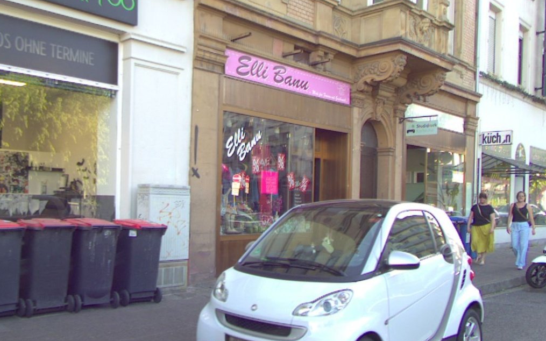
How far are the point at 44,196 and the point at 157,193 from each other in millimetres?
3659

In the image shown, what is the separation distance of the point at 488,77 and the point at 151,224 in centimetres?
1435

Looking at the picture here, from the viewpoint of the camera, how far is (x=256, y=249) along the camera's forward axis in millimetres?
5001

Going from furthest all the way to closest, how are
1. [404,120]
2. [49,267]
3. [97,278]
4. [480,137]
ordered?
[480,137], [404,120], [97,278], [49,267]

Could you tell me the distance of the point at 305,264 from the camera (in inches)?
173

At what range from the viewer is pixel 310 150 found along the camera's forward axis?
39.7 feet

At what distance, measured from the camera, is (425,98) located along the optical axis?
14521mm

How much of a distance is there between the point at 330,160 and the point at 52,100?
19.8 feet

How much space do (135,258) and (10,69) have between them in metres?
2.78

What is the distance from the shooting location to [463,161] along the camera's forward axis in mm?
16945

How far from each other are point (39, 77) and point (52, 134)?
408 cm

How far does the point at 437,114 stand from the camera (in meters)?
15.1

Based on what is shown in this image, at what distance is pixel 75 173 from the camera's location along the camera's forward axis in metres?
9.76

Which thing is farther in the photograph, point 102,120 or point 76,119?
point 76,119

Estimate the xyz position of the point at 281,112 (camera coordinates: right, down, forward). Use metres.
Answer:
(0.12, -1.02, 10.03)

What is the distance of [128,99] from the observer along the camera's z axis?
753 cm

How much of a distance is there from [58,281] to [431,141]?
11.3 metres

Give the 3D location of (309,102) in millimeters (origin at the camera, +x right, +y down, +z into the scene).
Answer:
(643, -1248, 10674)

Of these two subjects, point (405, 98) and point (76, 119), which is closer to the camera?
point (76, 119)

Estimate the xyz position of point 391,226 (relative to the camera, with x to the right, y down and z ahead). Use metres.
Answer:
(0.93, 0.44, 4.58)

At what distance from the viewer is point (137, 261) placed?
6565mm

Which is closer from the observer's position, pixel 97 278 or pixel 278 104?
pixel 97 278

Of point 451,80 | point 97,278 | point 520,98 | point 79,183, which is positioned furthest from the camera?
point 520,98
